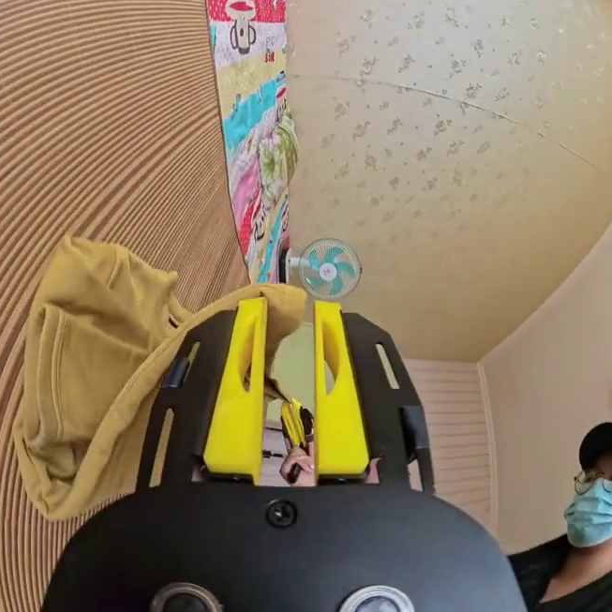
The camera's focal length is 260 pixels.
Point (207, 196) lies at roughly 0.63 m from the camera.
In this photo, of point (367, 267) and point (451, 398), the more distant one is point (451, 398).
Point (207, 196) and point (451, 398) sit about 3.82 m from each other.
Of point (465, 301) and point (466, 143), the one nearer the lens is point (466, 143).
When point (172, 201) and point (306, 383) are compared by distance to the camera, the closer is point (172, 201).
